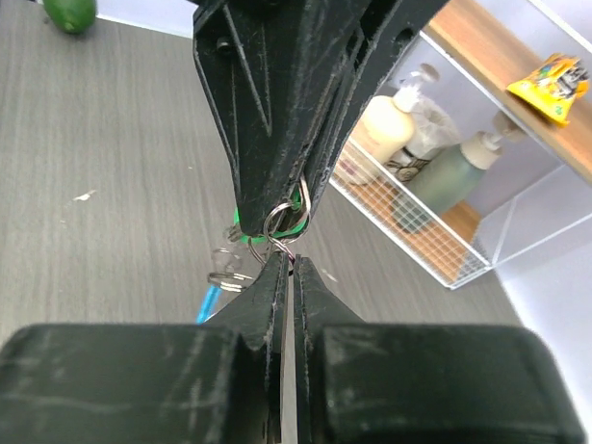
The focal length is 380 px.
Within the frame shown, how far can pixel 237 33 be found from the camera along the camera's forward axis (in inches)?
4.92

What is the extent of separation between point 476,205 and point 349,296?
34.4 centimetres

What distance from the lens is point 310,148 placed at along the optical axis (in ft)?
0.41

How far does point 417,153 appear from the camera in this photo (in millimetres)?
534

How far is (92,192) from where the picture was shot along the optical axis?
0.40m

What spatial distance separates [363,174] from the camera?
54.2 cm

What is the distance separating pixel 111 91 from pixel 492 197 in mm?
613

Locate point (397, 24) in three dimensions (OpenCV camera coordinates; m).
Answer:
(0.031, -0.061, 0.114)

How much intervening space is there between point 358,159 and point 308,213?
40.5 cm

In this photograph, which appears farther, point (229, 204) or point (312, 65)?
point (229, 204)

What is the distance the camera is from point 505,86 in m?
0.38

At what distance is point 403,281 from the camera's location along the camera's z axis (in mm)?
524

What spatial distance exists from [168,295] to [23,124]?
0.817ft

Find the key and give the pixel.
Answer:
(260, 239)

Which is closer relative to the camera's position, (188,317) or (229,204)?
(188,317)

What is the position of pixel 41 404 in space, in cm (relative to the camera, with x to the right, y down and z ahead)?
(-2.1, 1.5, 3.0)

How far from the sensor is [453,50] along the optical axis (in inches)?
14.92

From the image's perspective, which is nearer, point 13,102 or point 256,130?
point 256,130
